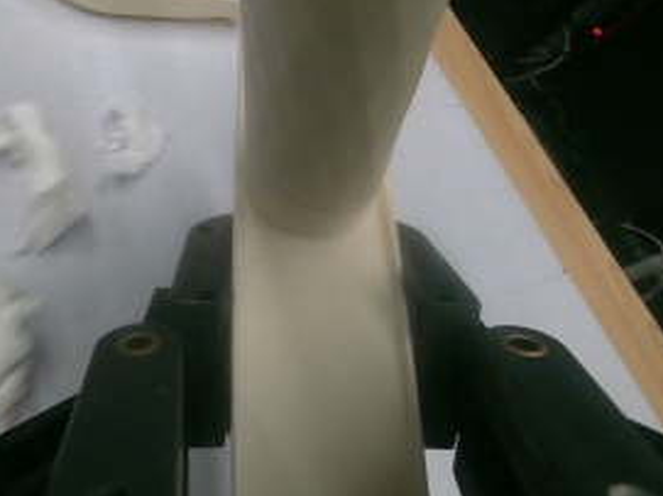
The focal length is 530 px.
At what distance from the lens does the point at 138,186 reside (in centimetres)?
19.7

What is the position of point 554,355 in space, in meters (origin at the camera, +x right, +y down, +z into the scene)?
(0.029, 0.014, 0.074)

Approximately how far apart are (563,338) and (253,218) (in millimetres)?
247

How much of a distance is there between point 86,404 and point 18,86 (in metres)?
0.18

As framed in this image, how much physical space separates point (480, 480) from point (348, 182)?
0.05 m

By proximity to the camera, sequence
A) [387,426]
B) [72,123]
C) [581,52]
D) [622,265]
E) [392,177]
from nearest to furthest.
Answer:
[387,426]
[72,123]
[392,177]
[622,265]
[581,52]

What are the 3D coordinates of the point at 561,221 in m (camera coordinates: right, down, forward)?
(0.150, -0.018, 0.376)

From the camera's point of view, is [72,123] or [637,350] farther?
[637,350]

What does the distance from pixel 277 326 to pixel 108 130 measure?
0.508 feet

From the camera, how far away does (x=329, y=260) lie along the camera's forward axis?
0.09m

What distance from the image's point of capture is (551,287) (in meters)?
0.31

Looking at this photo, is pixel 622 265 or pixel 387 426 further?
pixel 622 265

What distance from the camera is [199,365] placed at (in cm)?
7.7

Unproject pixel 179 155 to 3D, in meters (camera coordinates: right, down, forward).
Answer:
(-0.063, -0.039, 0.215)

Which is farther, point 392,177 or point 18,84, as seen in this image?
point 392,177

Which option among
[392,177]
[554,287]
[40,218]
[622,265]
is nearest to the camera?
[40,218]

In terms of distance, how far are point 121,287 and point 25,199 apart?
4.5cm

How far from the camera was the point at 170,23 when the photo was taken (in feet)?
0.81

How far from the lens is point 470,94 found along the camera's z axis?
39.5 centimetres

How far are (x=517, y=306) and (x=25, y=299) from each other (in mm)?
231

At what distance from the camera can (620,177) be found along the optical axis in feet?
5.28

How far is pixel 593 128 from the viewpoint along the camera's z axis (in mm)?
1694

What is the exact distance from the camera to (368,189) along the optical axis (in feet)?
0.31
